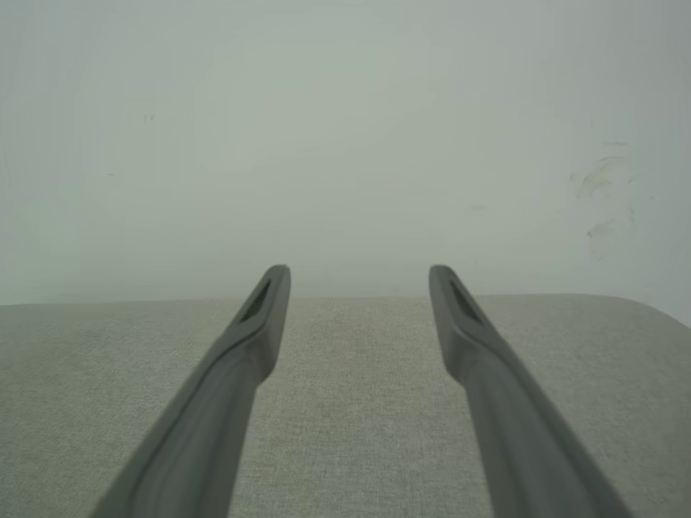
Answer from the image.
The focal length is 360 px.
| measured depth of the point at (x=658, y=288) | 61 cm |
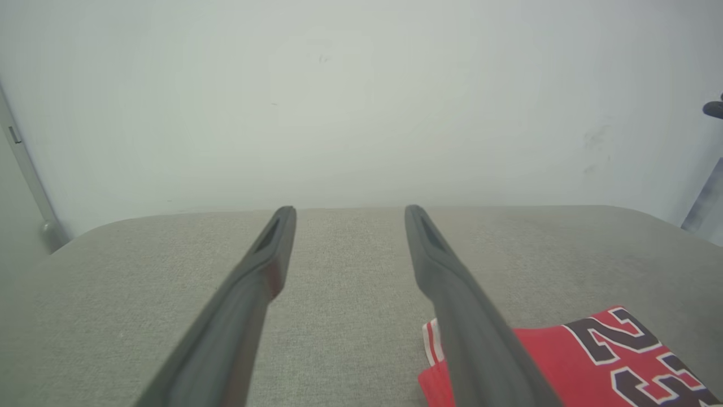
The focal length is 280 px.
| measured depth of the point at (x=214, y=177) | 65 cm |
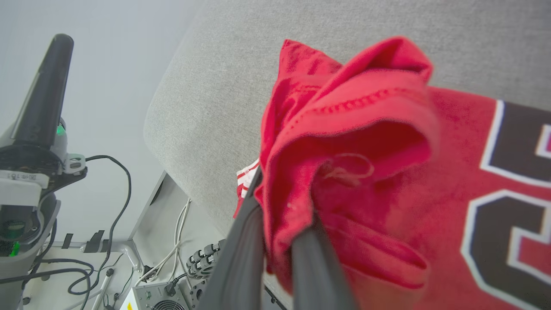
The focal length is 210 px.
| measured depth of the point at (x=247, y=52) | 29 cm |
